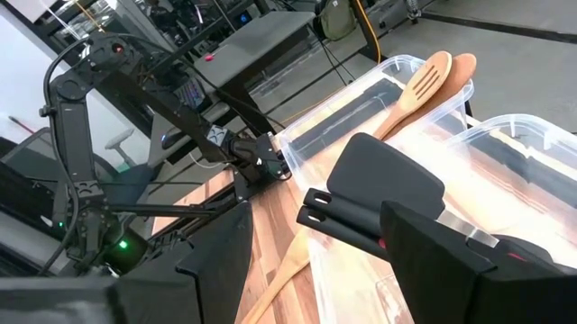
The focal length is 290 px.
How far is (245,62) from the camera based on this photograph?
1059 mm

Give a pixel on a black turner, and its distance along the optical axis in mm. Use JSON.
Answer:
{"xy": [388, 184], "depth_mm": 316}

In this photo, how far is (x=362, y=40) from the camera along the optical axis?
3140mm

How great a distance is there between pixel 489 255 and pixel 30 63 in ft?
11.802

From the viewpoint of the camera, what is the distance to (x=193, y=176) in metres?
2.788

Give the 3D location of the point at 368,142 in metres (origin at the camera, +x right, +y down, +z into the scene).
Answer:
(0.081, -0.021, 0.315)

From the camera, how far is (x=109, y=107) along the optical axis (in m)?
3.048

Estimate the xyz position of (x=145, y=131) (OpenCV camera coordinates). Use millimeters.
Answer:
(-1678, -339, 3289)

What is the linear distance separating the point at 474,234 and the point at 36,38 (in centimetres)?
365.6

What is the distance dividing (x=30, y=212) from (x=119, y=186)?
2.251 feet

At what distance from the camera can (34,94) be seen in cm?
263.6

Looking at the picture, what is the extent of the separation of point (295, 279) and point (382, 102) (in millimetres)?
427

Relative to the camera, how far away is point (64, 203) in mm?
418

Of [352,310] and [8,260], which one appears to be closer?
[352,310]

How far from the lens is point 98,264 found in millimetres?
410

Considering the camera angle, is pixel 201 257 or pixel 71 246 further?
pixel 71 246

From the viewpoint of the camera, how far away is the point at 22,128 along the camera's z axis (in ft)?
8.626

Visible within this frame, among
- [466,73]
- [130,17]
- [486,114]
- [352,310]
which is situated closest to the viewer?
[466,73]
